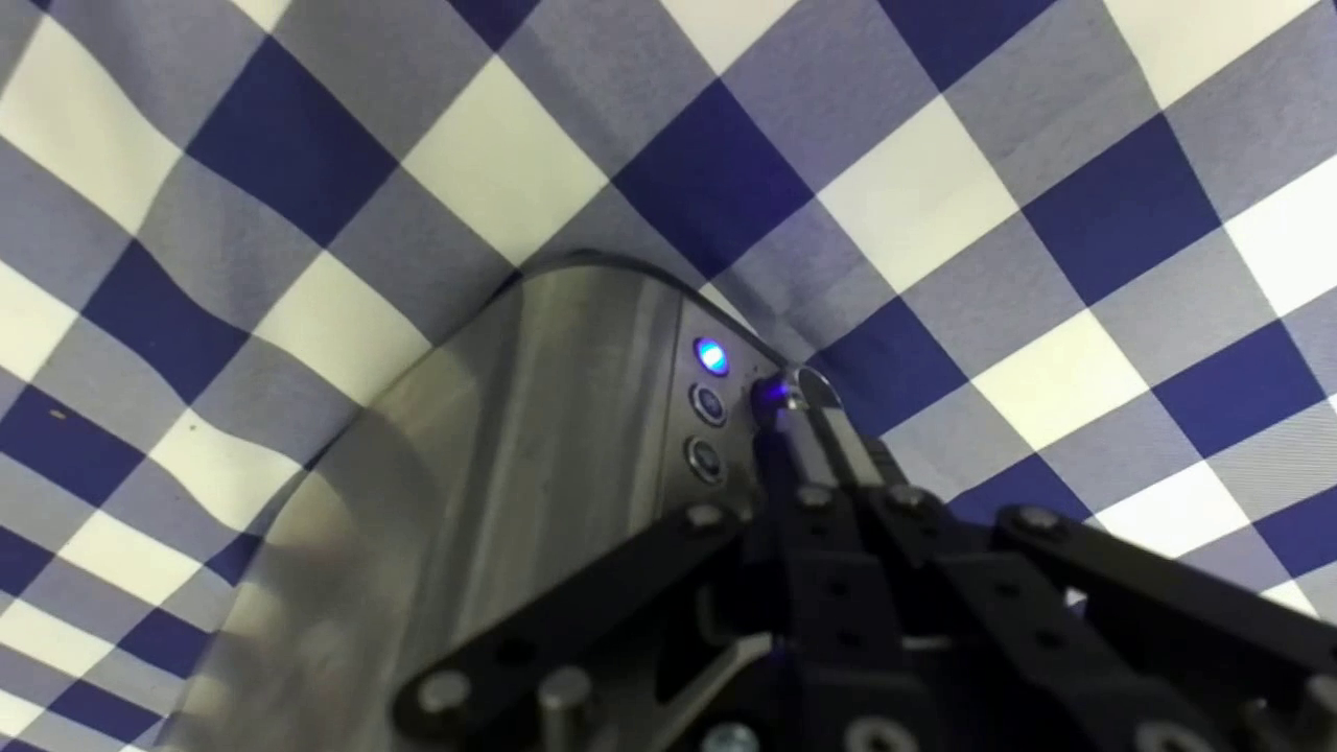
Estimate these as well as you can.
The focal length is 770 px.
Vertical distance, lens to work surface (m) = 0.207
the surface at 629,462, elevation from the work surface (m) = 0.089
